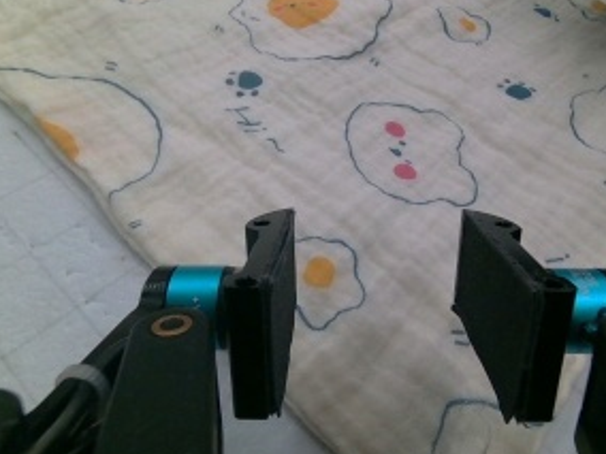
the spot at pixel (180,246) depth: 141 millimetres
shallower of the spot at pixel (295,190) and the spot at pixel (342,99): The spot at pixel (295,190)
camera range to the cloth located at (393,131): 181 millimetres
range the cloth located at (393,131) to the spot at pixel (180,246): 94 millimetres
